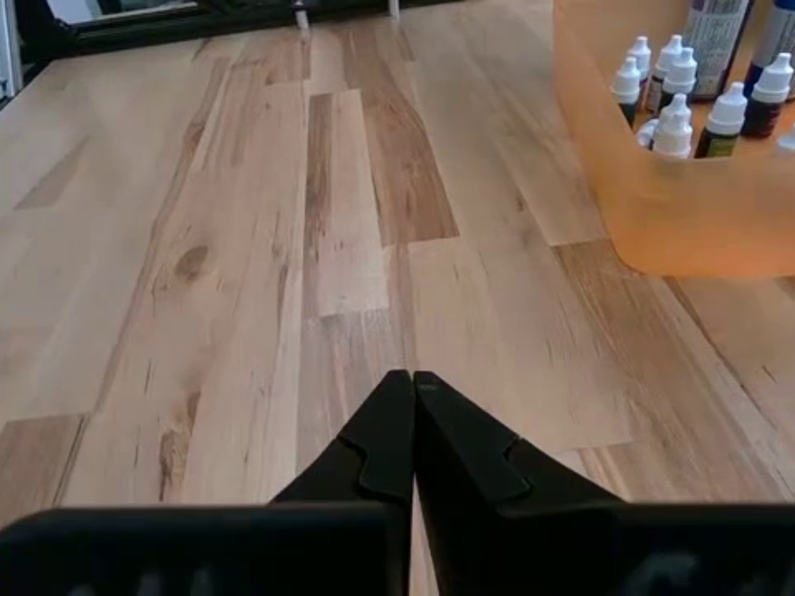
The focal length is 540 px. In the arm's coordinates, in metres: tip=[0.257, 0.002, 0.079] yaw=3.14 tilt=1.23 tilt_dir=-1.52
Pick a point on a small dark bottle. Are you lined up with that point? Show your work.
Small dark bottle: at (770, 93)
Going straight down, the gripper lands at: (433, 583)
Gap right in the image: about 0.230 m
Gap up in the image: about 0.250 m
Image right, in the arm's axes = (cos(yaw), sin(yaw)) = (cos(3.14), sin(3.14)) = (-1.000, 0.002)
Image up, in the arm's axes = (-sin(yaw), cos(yaw)) = (-0.002, -1.000)
Move = gap right * image right + gap up * image up = 0.230 * (-1.000, 0.002) + 0.250 * (-0.002, -1.000) = (-0.231, -0.250) m
Goal = tip + move = (0.257, 0.002) + (-0.231, -0.250) = (0.026, -0.248) m
Distance to move = sqrt((-0.231)^2 + (-0.250)^2) = 0.340 m
Lined up (within 0.02 m)? 0.340 >= 0.02, so no
